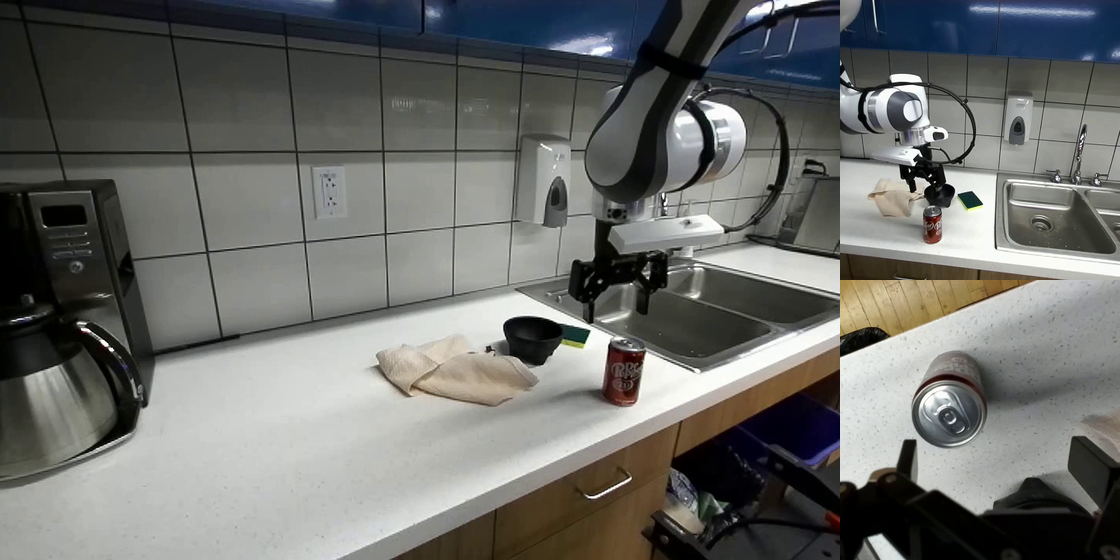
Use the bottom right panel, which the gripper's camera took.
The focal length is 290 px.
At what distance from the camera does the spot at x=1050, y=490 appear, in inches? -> 13.4 in
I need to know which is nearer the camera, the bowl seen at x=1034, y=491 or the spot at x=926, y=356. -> The spot at x=926, y=356
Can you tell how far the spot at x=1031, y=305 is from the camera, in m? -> 0.274 m
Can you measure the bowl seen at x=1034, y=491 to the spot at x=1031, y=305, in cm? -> 19.6 cm
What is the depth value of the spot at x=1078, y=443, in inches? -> 6.2 in
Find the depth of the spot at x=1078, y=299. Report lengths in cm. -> 27.5 cm
